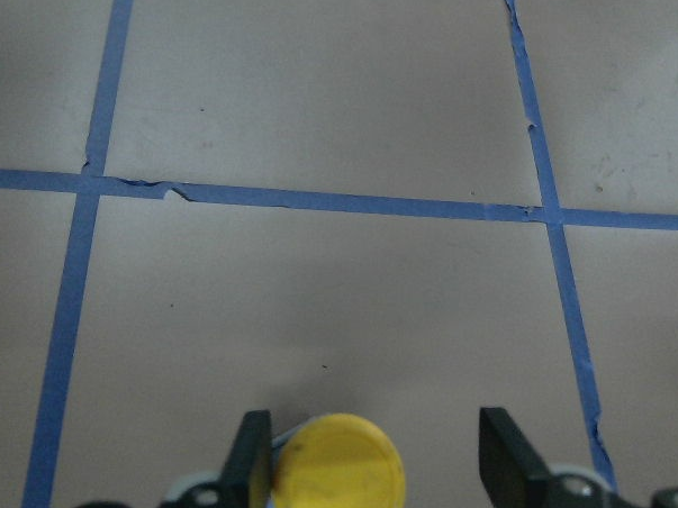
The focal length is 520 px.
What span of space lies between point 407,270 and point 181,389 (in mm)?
119

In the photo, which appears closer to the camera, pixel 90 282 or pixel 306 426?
pixel 306 426

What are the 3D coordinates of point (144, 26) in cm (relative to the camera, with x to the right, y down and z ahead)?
(-10.8, -12.7, 28.9)

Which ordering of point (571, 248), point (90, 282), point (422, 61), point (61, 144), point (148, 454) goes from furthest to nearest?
point (422, 61), point (571, 248), point (61, 144), point (90, 282), point (148, 454)

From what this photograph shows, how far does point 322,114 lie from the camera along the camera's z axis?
28.8 centimetres

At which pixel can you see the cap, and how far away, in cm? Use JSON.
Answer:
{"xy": [337, 471], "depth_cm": 15.8}

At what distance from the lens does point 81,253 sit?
0.235m

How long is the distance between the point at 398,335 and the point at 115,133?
17.2 centimetres

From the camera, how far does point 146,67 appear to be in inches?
10.98

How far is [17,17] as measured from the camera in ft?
0.908

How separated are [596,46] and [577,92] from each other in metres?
0.047

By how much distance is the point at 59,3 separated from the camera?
28.5 cm

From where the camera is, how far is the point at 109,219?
0.244 meters

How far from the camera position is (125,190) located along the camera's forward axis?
250mm

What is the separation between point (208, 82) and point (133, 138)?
52mm

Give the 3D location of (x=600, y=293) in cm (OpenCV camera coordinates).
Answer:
(13.7, 2.1, 27.5)

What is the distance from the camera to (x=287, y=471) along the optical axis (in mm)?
151

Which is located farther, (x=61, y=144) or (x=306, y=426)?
(x=61, y=144)
